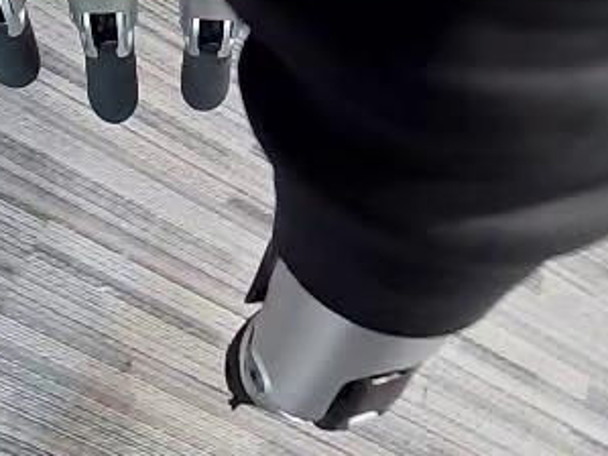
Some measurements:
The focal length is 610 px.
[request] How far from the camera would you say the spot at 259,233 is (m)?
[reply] approximately 0.721 metres
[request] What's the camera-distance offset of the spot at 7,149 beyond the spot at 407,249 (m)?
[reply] approximately 0.504 metres
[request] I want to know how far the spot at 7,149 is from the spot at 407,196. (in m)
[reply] approximately 0.607 metres
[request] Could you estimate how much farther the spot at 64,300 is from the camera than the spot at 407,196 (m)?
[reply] approximately 0.523 metres
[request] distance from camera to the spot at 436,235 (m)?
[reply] approximately 0.081 metres
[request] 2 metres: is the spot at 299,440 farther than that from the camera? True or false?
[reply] false
